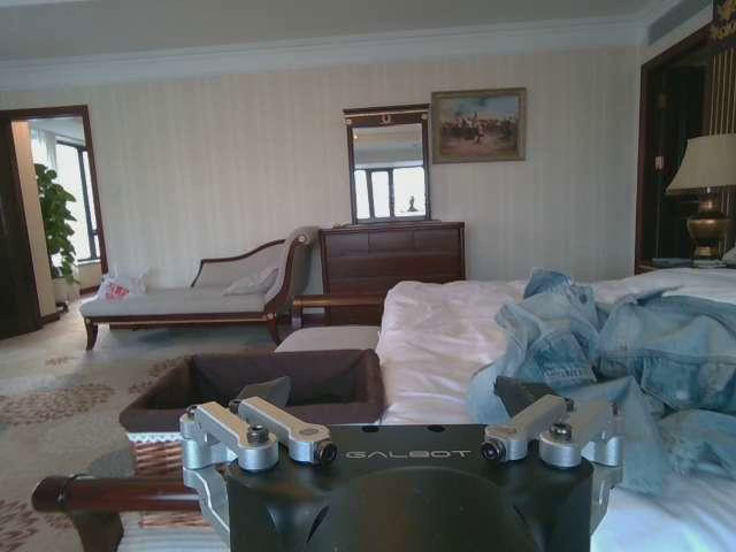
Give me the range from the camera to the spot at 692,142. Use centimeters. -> 267.6
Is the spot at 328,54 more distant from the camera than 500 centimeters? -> No
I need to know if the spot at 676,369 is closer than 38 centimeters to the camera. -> No
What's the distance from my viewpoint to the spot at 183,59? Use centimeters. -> 396.8
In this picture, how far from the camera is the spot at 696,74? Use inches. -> 140.6
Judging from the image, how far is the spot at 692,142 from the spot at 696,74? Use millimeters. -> 1387
